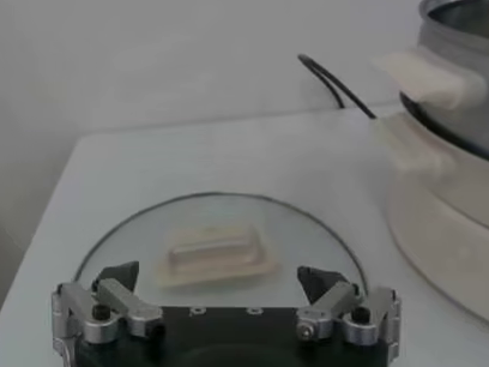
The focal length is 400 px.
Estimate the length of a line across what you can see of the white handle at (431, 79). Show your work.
Actual size ≈ 7.9 cm
Opposite edges: (382, 56), (477, 102)
Size in pixels = √((477 - 382)² + (102 - 56)²) = 106 px
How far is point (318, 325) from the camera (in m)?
0.15
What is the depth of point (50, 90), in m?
0.61
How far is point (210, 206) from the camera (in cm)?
46.8
